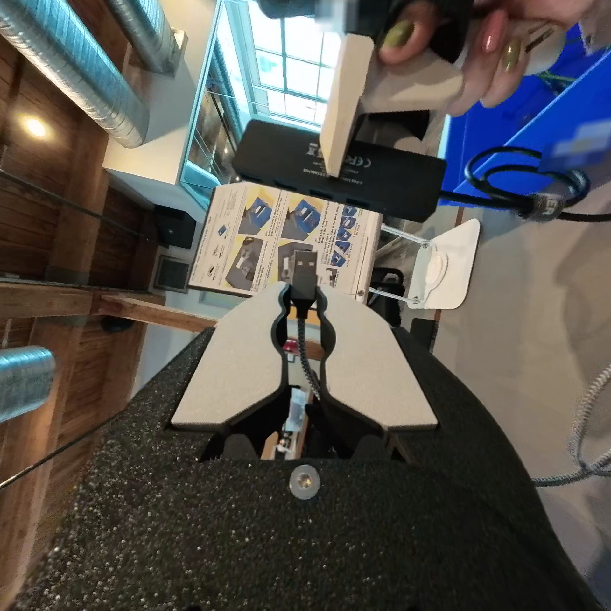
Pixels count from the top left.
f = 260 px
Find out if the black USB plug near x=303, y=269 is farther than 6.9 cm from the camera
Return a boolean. True
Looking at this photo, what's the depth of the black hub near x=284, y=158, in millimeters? I'd say 135 mm.
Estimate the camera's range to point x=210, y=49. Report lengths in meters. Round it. About 2.65 m.
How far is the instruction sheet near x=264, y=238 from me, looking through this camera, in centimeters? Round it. The depth is 59 cm.
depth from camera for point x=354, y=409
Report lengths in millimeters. Estimated at 66 mm.
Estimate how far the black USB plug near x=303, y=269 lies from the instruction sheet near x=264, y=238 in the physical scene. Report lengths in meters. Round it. 0.49 m
